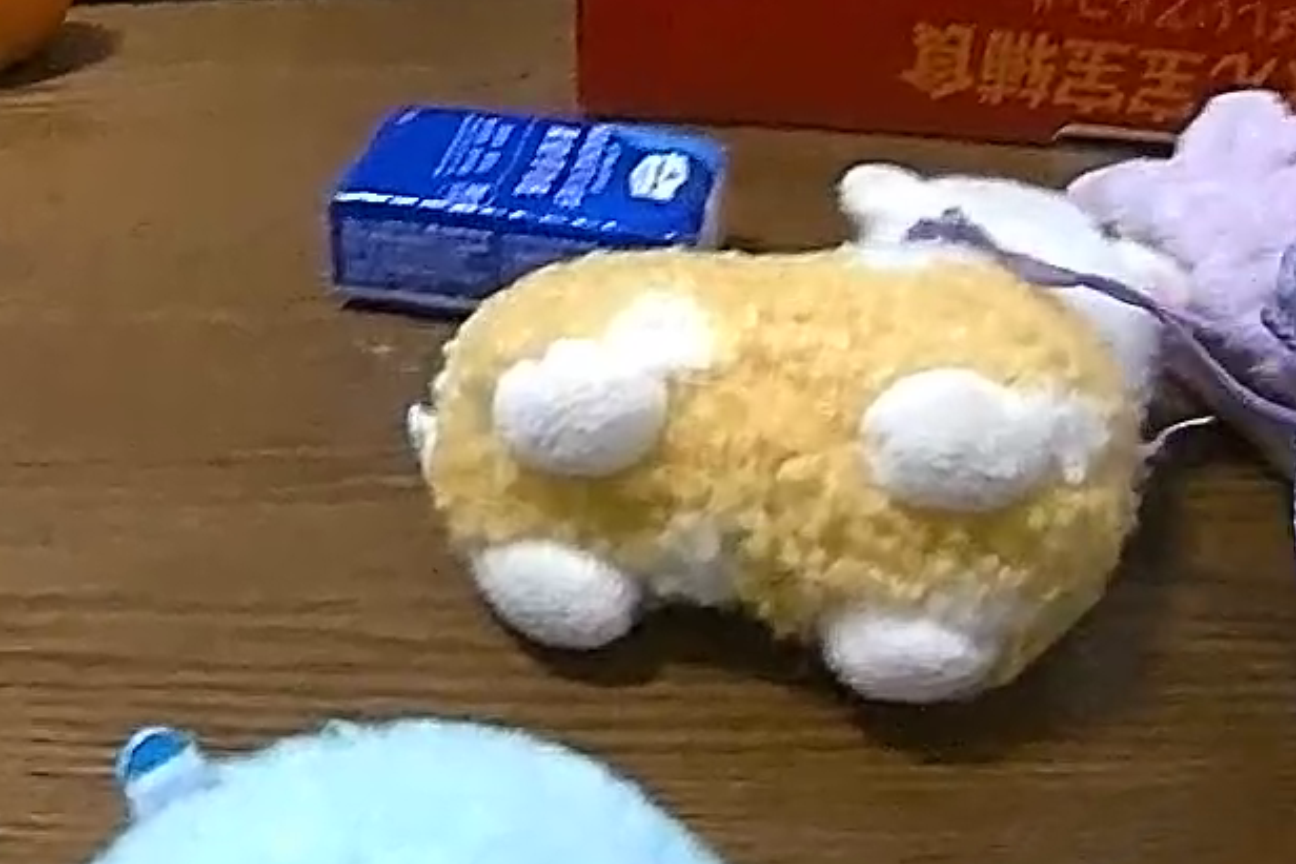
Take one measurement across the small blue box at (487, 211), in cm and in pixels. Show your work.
True span ~ 7.6 cm
Edges: (331, 211), (722, 211)
Span in pixels = 722 - 331 = 391 px
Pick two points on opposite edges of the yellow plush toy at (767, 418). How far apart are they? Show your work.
True span ~ 9.7 cm
Edges: (439, 373), (1139, 471)
Span in pixels = sqrt((1139 - 439)**2 + (471 - 373)**2) = 707 px
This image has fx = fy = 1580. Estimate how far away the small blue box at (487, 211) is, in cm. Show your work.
Distance from the camera = focal length * true span / span in pixels = 1580 * 7.6 / 391 = 30.7 cm
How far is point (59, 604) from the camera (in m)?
0.241
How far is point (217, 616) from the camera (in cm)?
24.0
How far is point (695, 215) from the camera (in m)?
0.293
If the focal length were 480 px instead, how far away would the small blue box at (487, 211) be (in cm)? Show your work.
Distance from the camera = focal length * true span / span in pixels = 480 * 7.6 / 391 = 9.3 cm
